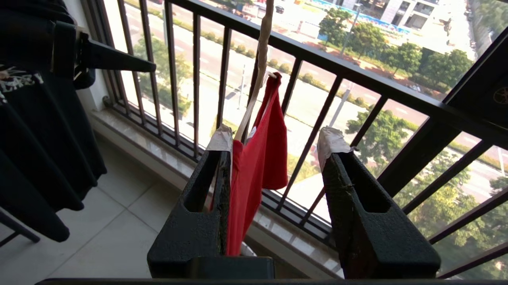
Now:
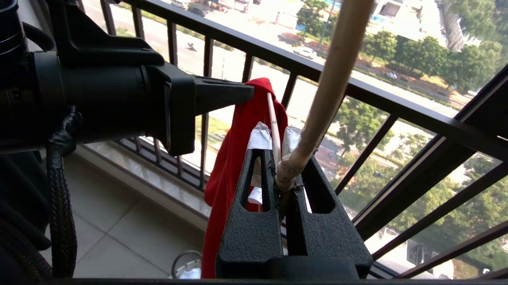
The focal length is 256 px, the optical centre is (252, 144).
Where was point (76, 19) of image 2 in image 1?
moved
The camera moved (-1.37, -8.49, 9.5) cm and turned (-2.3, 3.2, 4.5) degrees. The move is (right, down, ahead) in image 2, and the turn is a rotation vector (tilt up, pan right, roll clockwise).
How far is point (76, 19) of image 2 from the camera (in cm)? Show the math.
Match in image 1: it moved, so can't triangulate
Depth ≈ 14.4 cm
